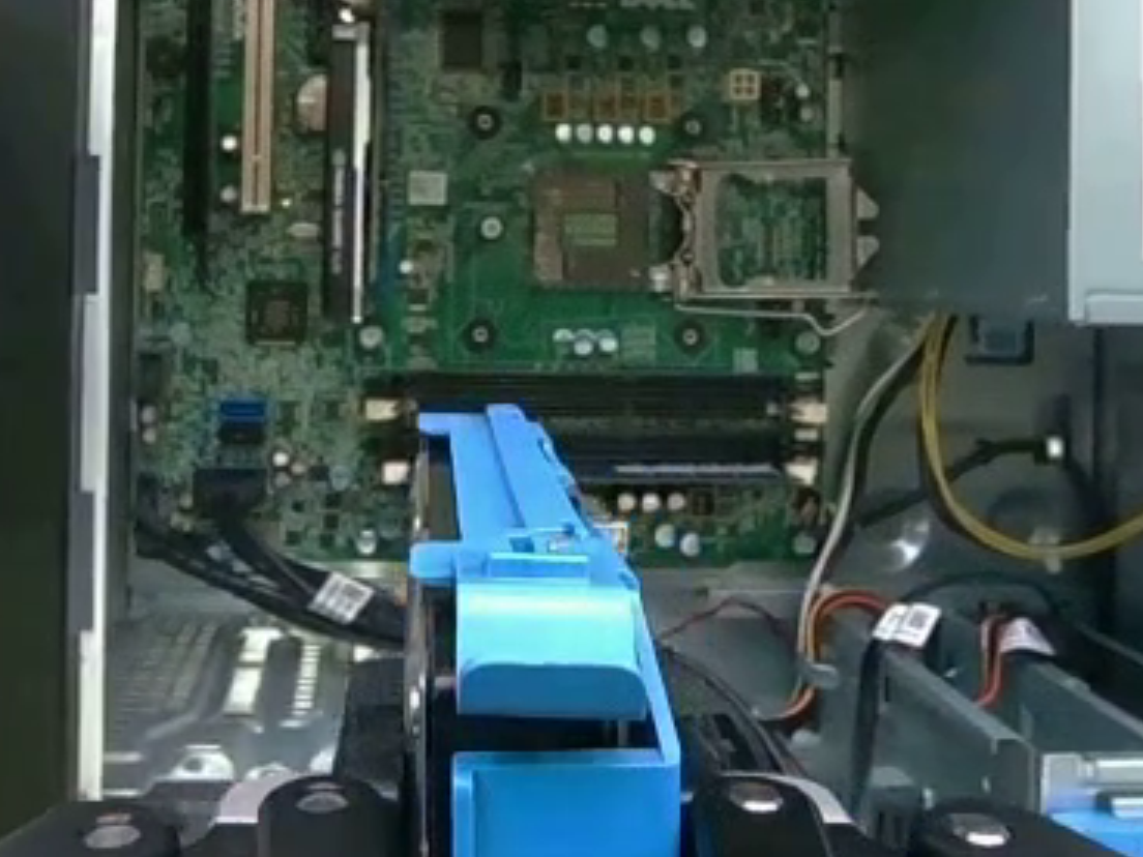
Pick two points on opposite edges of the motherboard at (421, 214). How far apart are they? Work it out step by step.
Real span ≈ 24.3 cm
Opposite edges: (141, 212), (846, 219)
Span in pixels = √((846 − 141)² + (219 − 212)²) = 705 px
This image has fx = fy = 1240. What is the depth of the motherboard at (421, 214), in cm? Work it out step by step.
Distance = focal length × real span ÷ span in pixels = 1240 × 24.3 ÷ 705 = 42.7 cm
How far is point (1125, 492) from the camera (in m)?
0.434
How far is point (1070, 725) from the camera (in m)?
0.354
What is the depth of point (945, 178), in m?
0.368
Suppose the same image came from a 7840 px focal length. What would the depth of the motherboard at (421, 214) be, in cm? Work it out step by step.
Distance = focal length × real span ÷ span in pixels = 7840 × 24.3 ÷ 705 = 270.2 cm
